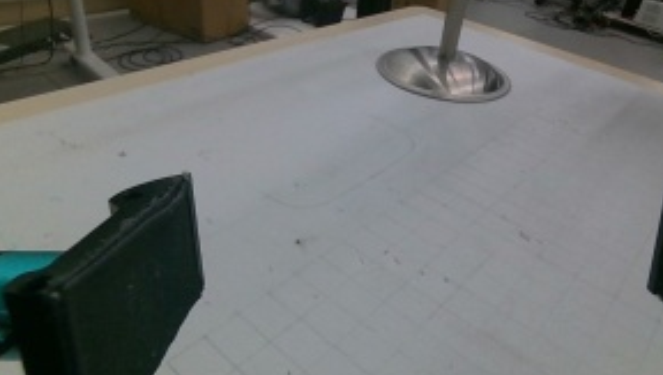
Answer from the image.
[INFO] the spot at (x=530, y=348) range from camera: 248 mm
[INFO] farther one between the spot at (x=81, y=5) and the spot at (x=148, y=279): The spot at (x=81, y=5)
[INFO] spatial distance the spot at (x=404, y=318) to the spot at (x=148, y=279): 205 mm
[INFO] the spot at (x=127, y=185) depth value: 341 mm
